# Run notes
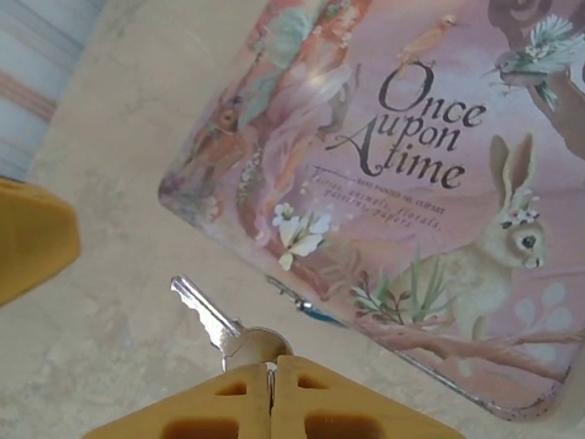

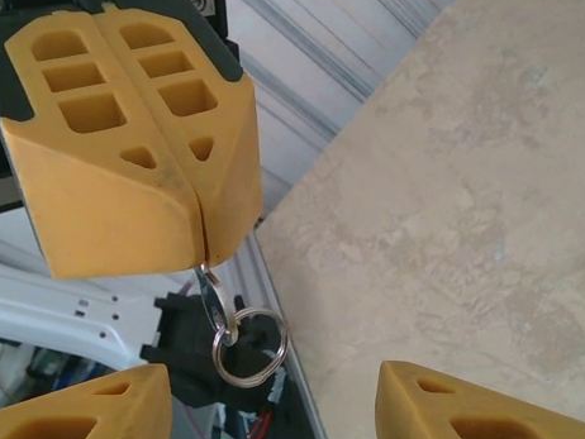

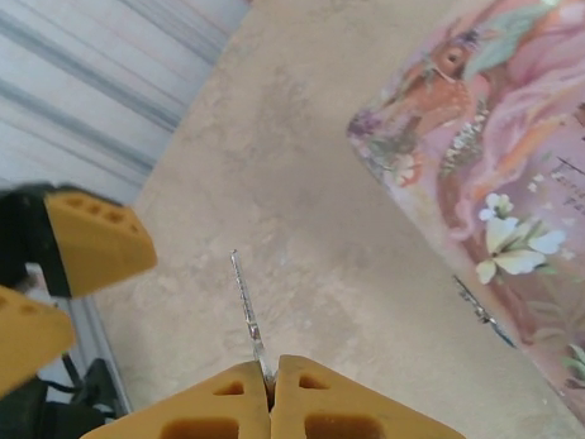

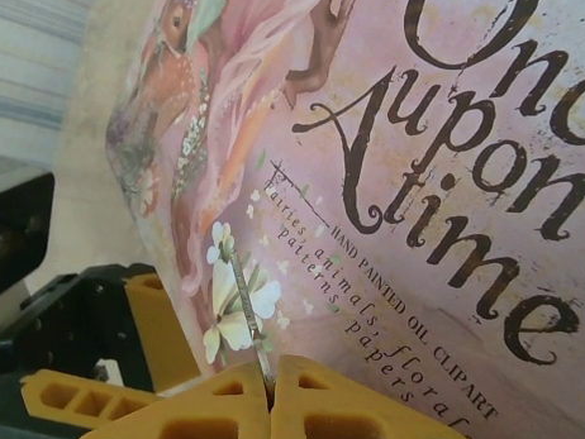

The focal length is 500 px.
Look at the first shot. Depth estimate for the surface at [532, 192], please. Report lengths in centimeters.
18.5 cm
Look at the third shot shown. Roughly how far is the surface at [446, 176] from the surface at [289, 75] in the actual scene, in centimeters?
32.8 cm
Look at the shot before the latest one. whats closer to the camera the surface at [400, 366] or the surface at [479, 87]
The surface at [479, 87]
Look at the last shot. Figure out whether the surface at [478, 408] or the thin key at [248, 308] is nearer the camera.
The surface at [478, 408]
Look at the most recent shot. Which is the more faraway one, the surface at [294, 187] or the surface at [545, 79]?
The surface at [294, 187]
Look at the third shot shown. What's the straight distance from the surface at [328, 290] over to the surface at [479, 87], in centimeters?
18.4 cm
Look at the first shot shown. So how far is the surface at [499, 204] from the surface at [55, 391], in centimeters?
41.7 cm
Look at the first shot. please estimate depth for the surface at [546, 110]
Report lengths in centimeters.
19.3 cm
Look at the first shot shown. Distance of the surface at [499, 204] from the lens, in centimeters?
19.0 cm
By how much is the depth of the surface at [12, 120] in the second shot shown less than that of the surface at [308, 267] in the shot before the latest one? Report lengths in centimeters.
30.1 cm
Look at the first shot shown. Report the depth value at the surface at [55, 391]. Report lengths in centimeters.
44.1 cm
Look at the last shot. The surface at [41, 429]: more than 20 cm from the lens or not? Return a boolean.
False
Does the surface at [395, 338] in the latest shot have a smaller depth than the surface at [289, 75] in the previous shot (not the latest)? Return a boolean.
True
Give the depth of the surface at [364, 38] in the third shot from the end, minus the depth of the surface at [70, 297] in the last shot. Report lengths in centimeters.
48.1 cm
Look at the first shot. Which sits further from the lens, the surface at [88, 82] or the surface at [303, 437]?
The surface at [88, 82]
